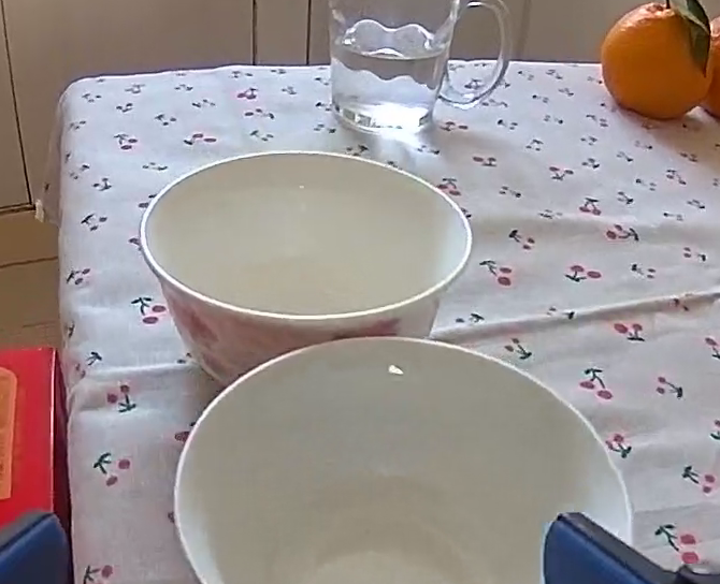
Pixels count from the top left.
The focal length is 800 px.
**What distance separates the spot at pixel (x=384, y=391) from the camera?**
Around 222 millimeters

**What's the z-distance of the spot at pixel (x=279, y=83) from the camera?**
Around 506 millimeters

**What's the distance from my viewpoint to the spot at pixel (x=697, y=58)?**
Around 487 millimeters

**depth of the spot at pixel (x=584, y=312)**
Around 330 millimeters

